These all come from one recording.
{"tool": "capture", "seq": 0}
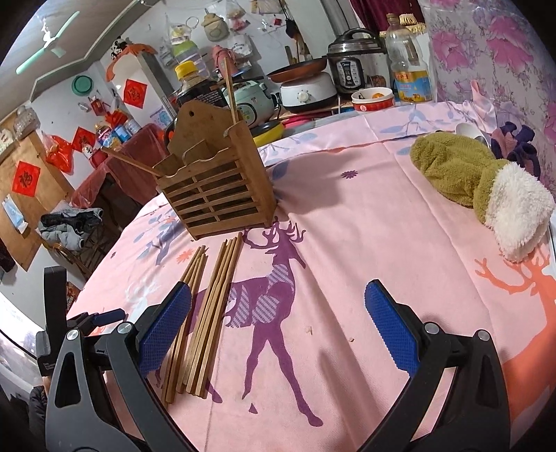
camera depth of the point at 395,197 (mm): 229
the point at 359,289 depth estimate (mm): 164
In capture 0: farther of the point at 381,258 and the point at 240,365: point at 381,258
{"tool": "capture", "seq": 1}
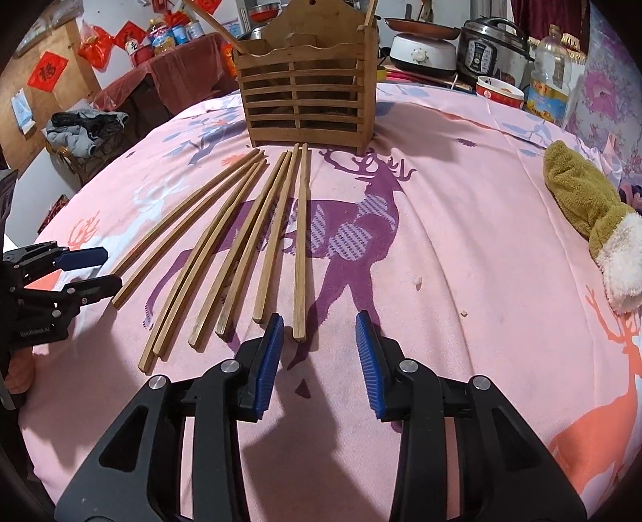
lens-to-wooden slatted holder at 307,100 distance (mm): 214
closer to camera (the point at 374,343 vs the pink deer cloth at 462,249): point at 374,343
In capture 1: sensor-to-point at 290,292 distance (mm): 140
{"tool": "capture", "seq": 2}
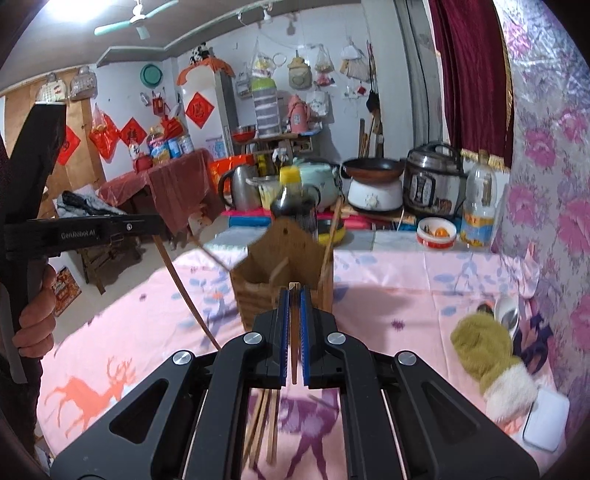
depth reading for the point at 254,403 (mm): 245
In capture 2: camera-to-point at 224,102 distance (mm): 2072
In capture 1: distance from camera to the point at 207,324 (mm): 129
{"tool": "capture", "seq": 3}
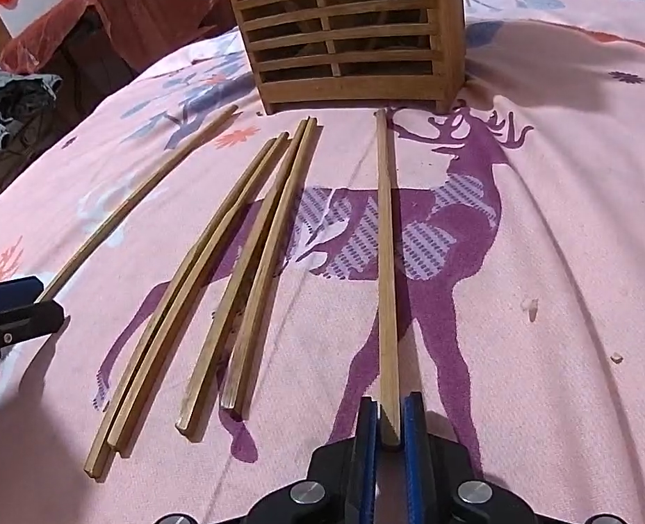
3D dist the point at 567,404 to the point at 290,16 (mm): 266
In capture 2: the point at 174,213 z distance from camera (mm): 1691
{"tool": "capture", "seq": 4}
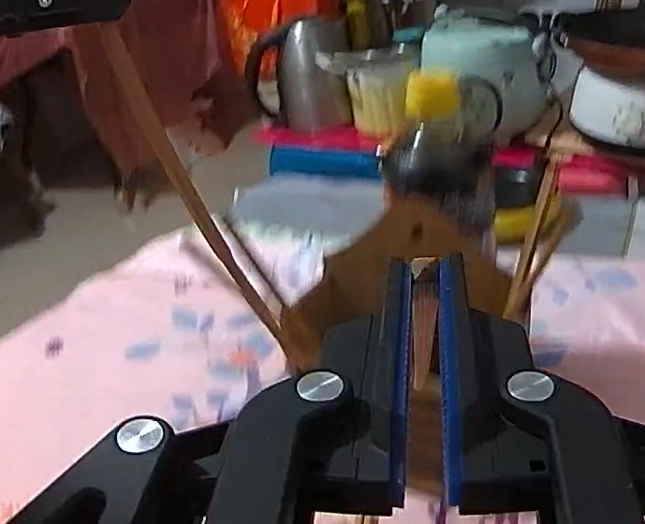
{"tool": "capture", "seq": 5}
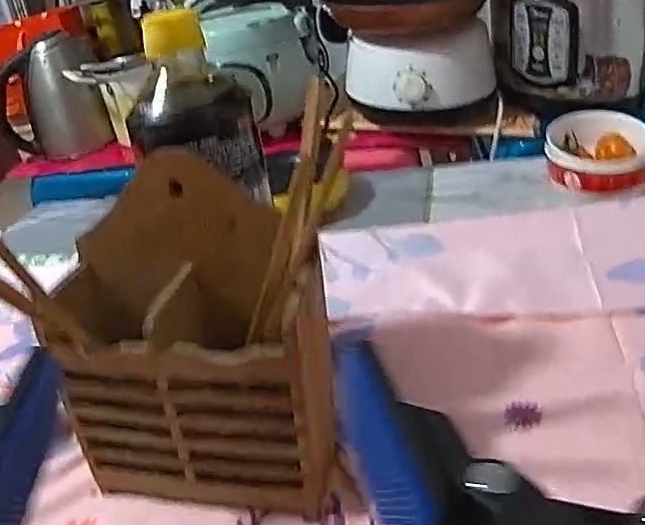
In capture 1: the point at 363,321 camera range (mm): 107
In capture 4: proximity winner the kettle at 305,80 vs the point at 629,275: point at 629,275
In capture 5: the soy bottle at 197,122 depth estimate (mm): 315
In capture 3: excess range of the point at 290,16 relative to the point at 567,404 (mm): 145
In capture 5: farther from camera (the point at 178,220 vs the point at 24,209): point at 24,209
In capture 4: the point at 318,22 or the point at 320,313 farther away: point at 318,22
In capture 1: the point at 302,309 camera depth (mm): 130
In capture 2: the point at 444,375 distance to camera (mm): 230
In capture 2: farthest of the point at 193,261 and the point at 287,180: point at 193,261
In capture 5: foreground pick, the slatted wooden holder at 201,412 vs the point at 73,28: slatted wooden holder at 201,412
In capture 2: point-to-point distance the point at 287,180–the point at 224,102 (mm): 2332
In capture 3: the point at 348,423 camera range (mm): 124
